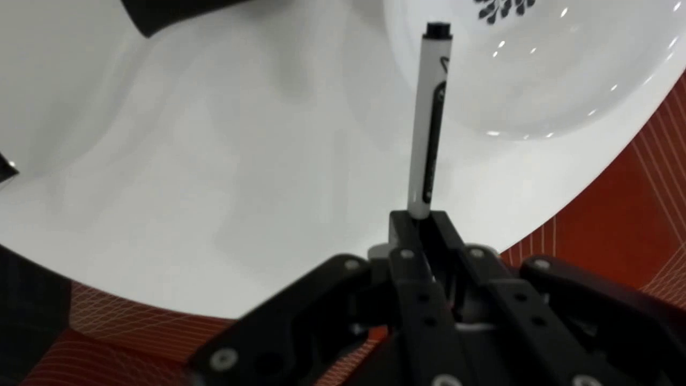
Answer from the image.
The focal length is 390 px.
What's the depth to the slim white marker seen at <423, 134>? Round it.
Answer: The depth is 6 in.
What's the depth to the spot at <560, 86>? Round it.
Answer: The depth is 9 in.
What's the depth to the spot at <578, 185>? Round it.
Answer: The depth is 12 in.
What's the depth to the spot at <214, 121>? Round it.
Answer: The depth is 11 in.
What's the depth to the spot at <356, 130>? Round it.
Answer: The depth is 11 in.
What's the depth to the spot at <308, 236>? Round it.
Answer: The depth is 12 in.
